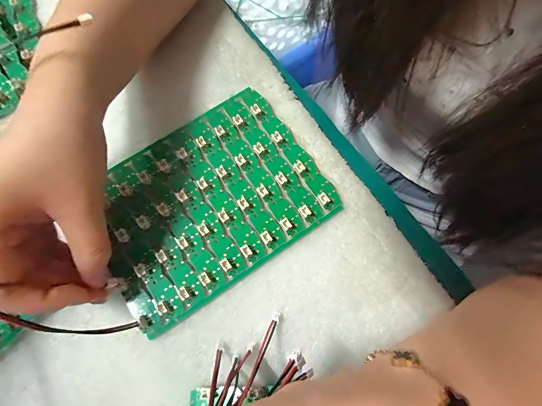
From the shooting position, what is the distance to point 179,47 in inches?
10.55

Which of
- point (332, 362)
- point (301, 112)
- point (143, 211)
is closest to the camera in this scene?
point (332, 362)

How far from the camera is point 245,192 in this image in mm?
238

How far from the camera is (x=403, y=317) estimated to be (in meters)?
0.215

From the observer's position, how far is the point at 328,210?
0.765ft

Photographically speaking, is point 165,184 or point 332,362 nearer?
point 332,362

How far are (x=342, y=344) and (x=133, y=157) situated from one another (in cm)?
20.7

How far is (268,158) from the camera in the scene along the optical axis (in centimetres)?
24.5

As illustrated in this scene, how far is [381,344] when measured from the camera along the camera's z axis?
0.210m

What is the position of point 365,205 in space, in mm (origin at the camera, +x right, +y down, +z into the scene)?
(72, 2, 239)

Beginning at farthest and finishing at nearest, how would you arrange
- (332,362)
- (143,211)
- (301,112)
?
(301,112) > (143,211) > (332,362)

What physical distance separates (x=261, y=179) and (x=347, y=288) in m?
0.102

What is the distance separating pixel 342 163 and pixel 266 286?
11.2 cm

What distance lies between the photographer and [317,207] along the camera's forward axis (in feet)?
0.767

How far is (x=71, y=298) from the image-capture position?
0.179 m

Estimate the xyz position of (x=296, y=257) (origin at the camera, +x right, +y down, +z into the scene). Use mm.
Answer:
(18, 39, 227)

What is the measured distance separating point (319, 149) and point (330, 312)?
0.124 m

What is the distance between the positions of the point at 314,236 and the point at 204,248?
8.1 cm

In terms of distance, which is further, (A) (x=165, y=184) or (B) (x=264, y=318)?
(A) (x=165, y=184)

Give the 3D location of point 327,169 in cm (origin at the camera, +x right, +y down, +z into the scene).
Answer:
(4.5, -2.7, 24.7)

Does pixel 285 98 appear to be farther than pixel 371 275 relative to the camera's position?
Yes

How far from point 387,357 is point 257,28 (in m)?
0.673

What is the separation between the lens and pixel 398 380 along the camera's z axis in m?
0.134
